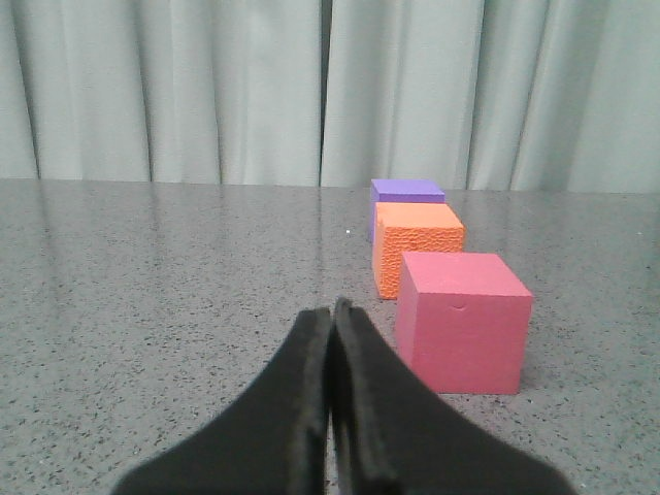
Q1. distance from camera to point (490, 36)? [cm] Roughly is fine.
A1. ~66 cm.

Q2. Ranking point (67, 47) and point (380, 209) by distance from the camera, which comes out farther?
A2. Point (67, 47).

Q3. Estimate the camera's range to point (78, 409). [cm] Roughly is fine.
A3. ~26 cm.

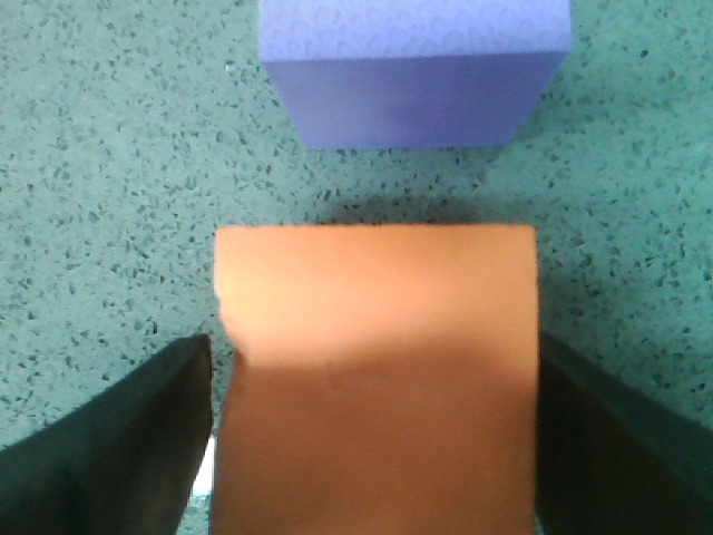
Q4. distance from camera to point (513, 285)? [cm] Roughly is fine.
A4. ~10 cm.

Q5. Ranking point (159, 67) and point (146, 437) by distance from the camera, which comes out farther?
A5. Point (159, 67).

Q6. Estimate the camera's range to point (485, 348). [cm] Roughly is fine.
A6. ~10 cm.

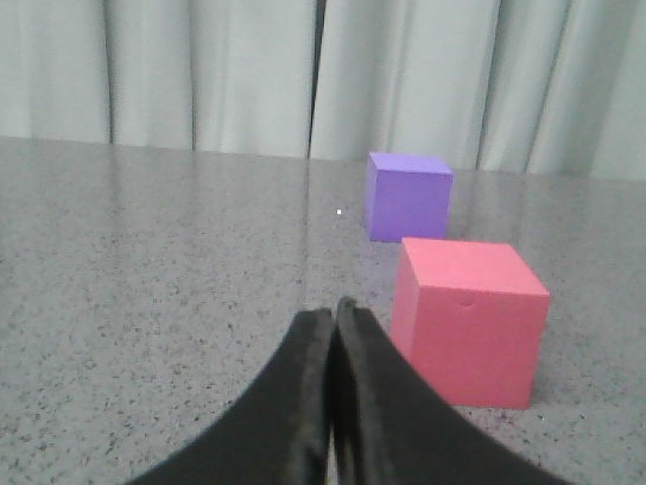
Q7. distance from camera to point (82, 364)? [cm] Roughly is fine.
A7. ~29 cm.

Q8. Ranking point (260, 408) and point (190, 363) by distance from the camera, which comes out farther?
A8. Point (190, 363).

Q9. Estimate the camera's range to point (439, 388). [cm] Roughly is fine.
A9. ~28 cm.

